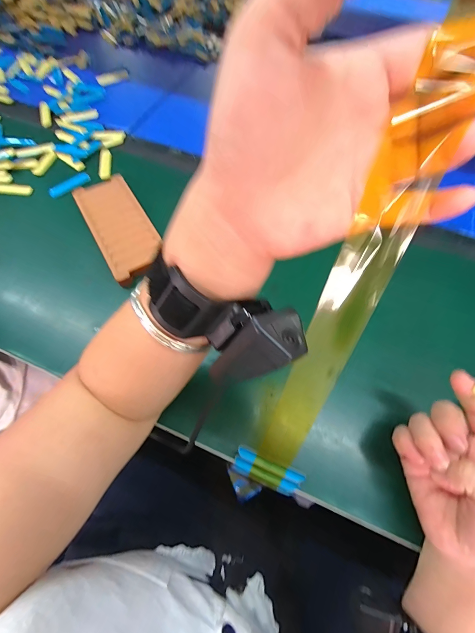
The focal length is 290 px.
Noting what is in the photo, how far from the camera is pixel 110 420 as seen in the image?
0.216m

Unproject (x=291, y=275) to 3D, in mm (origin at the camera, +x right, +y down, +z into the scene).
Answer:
(36, -27, 190)

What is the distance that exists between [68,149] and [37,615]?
54.6 cm

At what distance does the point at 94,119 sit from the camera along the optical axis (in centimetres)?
49.0

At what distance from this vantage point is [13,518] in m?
0.159

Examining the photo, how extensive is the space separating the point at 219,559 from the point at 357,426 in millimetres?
208

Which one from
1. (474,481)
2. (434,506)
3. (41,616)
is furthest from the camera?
(434,506)

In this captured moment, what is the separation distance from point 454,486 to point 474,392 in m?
0.073

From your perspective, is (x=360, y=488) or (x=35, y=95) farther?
(x=35, y=95)

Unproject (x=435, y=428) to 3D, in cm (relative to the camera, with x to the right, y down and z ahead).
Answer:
(15.9, 9.0, 23.0)

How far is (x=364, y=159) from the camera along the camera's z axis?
139 mm

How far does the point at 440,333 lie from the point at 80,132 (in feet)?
1.994

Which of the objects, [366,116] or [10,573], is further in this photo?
[10,573]

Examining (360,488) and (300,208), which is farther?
(360,488)

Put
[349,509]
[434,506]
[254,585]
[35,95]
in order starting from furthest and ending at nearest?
[35,95], [254,585], [349,509], [434,506]

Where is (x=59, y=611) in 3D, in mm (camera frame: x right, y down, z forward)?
(-99, 164, 160)

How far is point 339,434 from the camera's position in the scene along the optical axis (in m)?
0.286

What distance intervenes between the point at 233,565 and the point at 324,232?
41.0cm

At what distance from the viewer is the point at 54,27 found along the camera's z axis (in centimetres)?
62.4

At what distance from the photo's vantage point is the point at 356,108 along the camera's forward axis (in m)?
0.128

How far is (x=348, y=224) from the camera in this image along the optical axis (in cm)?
14.6

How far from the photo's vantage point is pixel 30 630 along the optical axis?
5.65 inches

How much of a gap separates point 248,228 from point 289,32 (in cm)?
6.6
